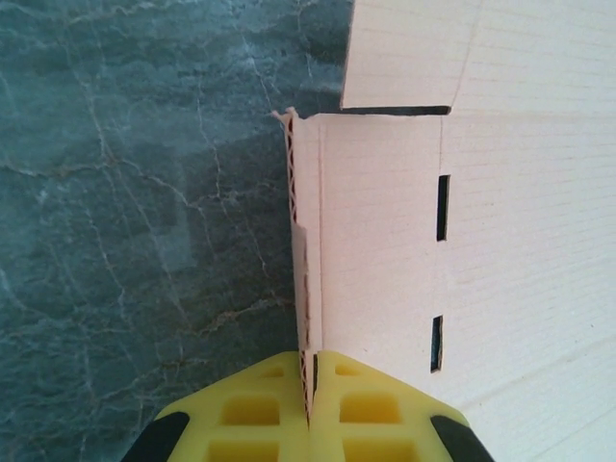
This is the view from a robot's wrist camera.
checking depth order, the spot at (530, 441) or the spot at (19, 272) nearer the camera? spot at (19, 272)
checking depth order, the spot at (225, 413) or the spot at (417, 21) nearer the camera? spot at (225, 413)
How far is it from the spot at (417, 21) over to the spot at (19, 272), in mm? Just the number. 109
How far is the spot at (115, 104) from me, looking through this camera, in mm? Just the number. 79
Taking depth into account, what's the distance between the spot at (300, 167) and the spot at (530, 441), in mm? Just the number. 153
